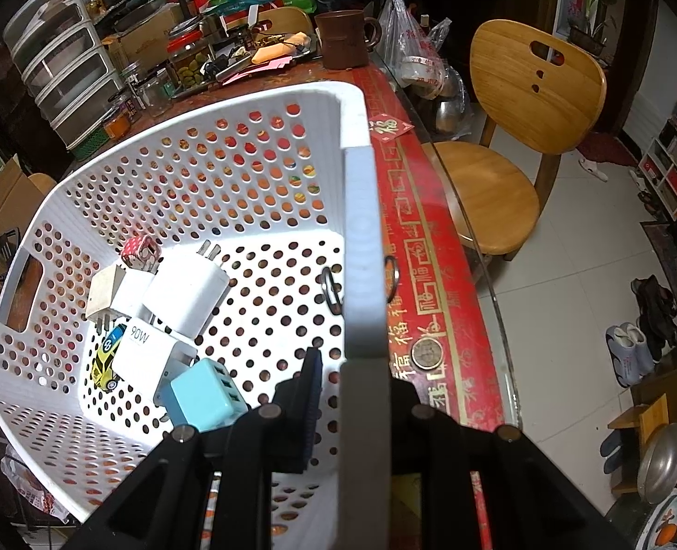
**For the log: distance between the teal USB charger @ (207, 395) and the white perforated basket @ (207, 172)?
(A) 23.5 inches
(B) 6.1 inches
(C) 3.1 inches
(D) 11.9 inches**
B

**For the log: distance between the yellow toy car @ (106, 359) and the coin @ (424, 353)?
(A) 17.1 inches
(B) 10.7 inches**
B

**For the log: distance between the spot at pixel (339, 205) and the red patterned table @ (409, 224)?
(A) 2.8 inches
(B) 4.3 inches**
A

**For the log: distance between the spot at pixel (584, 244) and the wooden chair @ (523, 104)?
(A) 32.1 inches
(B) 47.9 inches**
A

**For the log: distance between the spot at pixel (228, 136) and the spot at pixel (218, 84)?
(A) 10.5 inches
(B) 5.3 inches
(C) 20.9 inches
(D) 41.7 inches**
C

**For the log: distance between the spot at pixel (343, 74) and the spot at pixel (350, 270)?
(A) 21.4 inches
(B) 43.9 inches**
A

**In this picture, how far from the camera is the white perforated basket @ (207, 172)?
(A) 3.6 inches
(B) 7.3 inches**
B

